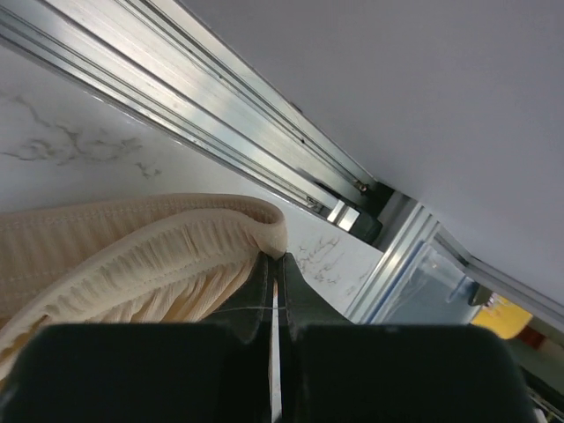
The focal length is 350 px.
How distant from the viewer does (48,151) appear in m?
0.125

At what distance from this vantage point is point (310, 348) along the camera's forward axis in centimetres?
3.3

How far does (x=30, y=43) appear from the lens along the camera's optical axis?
0.121 metres

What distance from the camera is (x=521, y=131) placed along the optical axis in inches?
5.30

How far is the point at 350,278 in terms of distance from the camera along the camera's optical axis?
32.2cm

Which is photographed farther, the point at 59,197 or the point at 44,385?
the point at 59,197

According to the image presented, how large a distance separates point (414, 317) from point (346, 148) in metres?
0.321

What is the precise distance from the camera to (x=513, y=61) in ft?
0.333

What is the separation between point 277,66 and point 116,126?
0.098m

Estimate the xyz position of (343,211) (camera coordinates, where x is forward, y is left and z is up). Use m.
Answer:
(0.297, -0.054, 0.001)

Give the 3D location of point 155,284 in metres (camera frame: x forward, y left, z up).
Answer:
(0.154, 0.056, -0.032)

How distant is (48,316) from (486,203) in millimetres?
265

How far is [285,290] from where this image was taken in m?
0.100

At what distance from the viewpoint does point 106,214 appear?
0.464ft

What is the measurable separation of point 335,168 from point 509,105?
0.192m

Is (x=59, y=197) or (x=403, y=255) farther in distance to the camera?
(x=403, y=255)

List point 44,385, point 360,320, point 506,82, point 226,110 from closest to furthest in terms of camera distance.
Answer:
point 44,385
point 506,82
point 226,110
point 360,320

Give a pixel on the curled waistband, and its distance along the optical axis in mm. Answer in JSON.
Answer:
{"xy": [132, 256], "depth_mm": 148}
